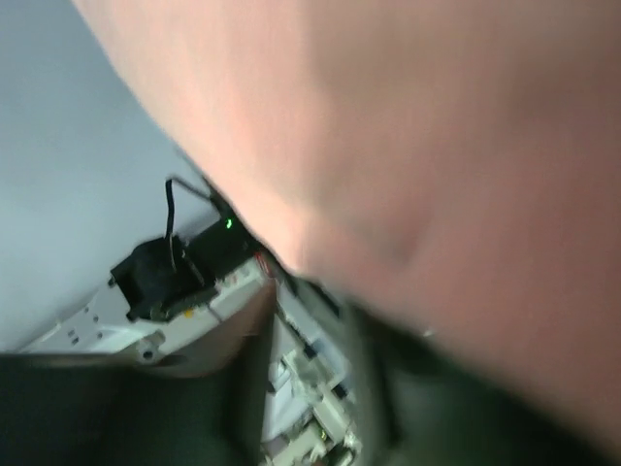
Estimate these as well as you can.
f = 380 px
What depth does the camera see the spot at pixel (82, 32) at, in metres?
Roughly 0.495m
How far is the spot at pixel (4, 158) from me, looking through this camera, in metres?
Roughly 0.541m
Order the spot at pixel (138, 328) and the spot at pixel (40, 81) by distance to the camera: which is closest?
The spot at pixel (138, 328)
